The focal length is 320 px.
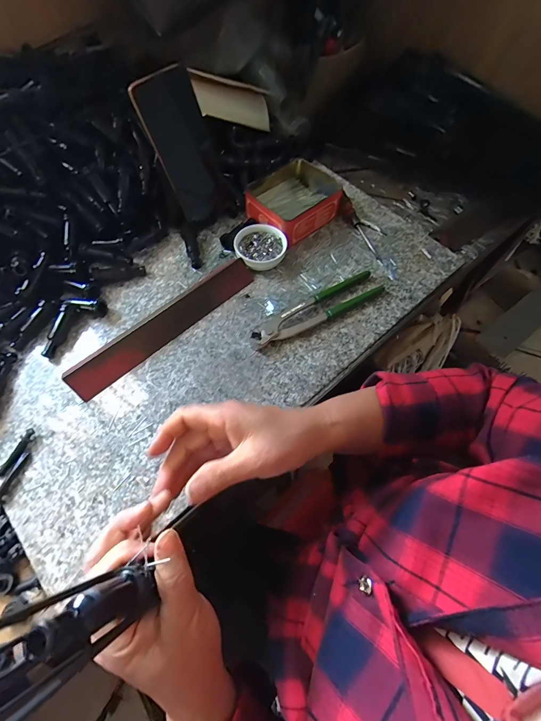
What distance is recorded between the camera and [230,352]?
1.302 feet

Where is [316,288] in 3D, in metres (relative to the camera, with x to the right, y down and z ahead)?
(0.065, -0.101, 0.449)

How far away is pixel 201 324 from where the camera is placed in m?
0.416

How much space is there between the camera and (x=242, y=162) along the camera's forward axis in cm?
49.3

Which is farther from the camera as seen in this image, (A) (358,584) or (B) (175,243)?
(B) (175,243)

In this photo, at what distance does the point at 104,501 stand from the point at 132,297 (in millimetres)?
255

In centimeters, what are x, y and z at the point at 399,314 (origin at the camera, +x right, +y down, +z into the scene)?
(17.5, -6.2, 43.1)

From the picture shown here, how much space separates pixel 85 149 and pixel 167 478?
459mm

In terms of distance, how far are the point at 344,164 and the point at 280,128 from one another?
14.4cm

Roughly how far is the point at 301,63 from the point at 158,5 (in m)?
0.288

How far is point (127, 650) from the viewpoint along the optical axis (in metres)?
0.182

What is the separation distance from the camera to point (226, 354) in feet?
1.297

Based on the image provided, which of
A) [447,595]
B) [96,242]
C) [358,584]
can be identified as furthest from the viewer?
[96,242]

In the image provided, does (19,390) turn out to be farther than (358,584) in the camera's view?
Yes

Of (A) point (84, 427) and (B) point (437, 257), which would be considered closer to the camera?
(A) point (84, 427)

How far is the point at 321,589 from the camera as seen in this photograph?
1.039 ft

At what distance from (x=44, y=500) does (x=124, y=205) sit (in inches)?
14.76

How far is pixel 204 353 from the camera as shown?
39.6 centimetres

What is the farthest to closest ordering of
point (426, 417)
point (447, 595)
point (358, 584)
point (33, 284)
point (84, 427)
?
point (33, 284) > point (84, 427) > point (426, 417) > point (358, 584) > point (447, 595)

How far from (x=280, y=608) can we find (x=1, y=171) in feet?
2.181

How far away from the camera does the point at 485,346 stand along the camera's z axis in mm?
1202

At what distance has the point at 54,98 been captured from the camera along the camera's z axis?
40.9 centimetres

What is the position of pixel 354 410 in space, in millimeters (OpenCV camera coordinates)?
(73, 44, 276)
